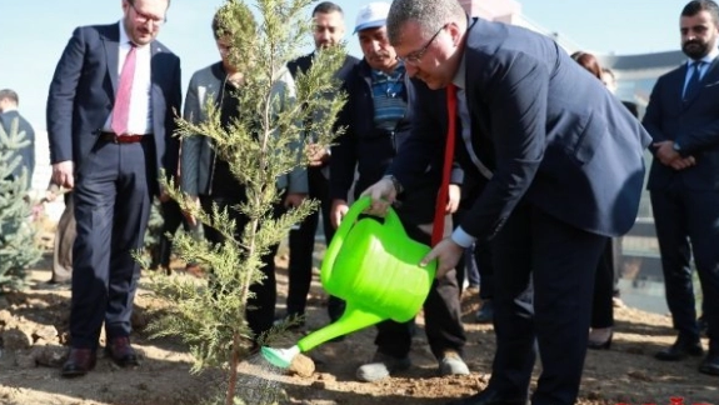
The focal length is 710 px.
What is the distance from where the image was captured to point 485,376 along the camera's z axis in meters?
4.10

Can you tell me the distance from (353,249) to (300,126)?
689mm

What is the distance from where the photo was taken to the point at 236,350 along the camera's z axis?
2.94 m

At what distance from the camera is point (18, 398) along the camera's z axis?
346 cm

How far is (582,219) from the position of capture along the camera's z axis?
9.56 ft

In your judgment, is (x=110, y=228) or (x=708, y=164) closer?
(x=110, y=228)

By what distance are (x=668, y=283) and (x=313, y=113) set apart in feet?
10.8

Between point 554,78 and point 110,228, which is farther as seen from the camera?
point 110,228

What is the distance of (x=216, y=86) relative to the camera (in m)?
4.26

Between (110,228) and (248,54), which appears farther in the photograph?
(110,228)

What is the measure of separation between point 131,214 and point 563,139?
98.1 inches

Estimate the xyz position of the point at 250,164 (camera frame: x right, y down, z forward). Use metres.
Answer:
(-0.45, -0.16, 2.97)

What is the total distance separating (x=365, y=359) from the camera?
4.60m

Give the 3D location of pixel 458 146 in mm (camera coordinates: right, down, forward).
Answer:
(455, -257, 3324)

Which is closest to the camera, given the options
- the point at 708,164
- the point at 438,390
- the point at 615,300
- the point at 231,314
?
the point at 231,314

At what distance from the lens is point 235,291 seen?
9.51 feet

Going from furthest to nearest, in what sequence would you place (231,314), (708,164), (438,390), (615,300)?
(615,300)
(708,164)
(438,390)
(231,314)

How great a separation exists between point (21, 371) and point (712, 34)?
4.85 meters

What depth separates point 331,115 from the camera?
9.95 feet

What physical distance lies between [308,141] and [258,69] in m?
0.37

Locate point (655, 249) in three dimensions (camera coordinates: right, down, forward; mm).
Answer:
(6786, 1078, 16642)

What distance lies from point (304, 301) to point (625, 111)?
2773 mm

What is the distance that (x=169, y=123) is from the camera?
421 cm
